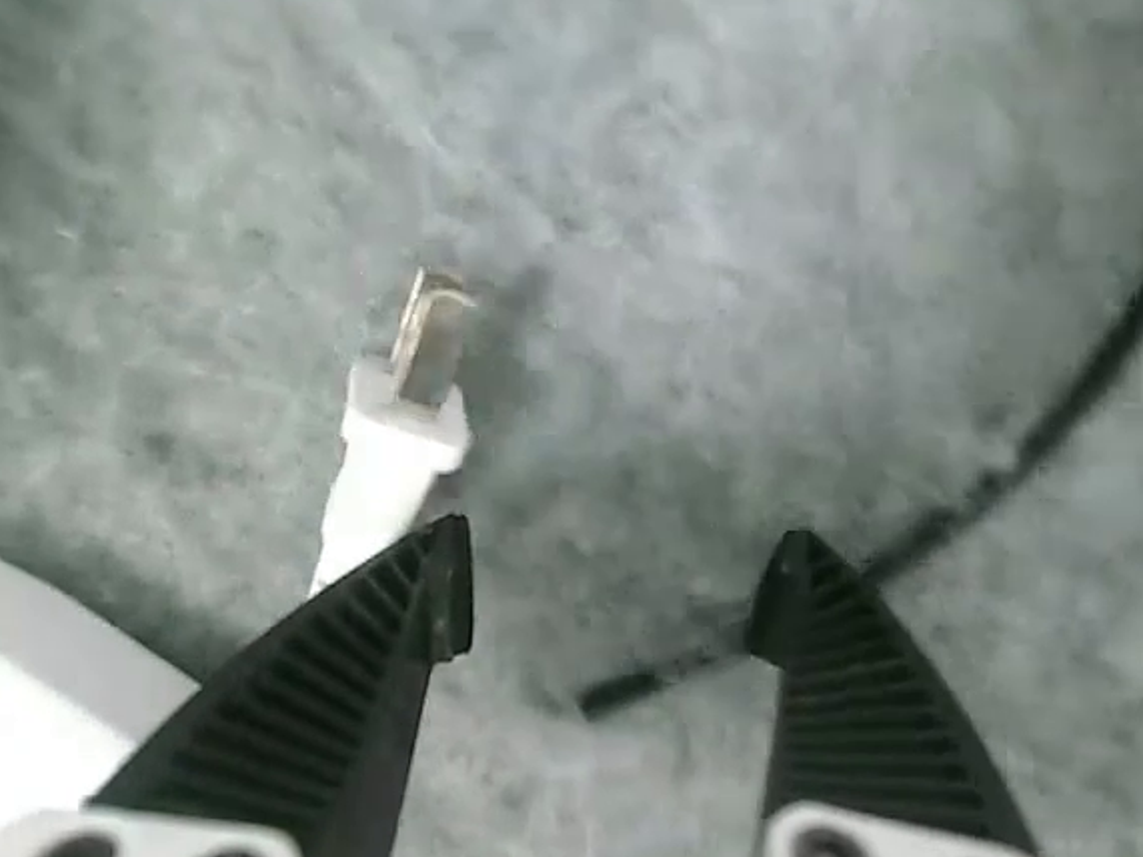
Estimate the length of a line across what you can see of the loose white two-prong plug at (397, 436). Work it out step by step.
Real size: about 1.7 cm
Edges: (341, 426), (467, 449)
Size in pixels = sqrt((467 - 341)^2 + (449 - 426)^2) = 128 px
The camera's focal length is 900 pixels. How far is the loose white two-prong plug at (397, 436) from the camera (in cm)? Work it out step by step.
Depth = focal length * real size / size in pixels = 900 * 1.7 / 128 = 12.0 cm
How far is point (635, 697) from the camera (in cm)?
13.6
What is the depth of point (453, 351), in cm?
11.7
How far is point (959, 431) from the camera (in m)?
0.128
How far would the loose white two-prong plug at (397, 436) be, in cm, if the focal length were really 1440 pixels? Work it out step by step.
Depth = focal length * real size / size in pixels = 1440 * 1.7 / 128 = 19.1 cm
